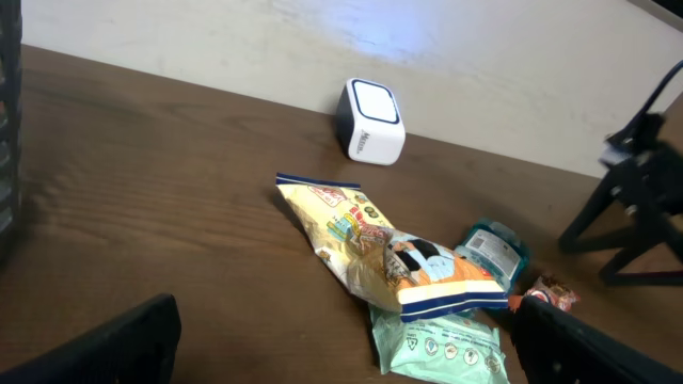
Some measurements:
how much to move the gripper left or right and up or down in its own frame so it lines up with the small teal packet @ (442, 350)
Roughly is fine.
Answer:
7 cm right; 15 cm down
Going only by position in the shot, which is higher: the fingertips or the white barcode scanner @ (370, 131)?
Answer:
The white barcode scanner @ (370, 131)
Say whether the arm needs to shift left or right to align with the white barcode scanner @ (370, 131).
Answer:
Right
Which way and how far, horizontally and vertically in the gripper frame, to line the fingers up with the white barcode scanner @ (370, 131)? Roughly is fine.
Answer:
4 cm right; 7 cm down
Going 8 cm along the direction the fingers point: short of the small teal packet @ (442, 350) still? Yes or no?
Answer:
Yes
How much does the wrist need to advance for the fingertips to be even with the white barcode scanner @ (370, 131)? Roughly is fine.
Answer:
41 cm
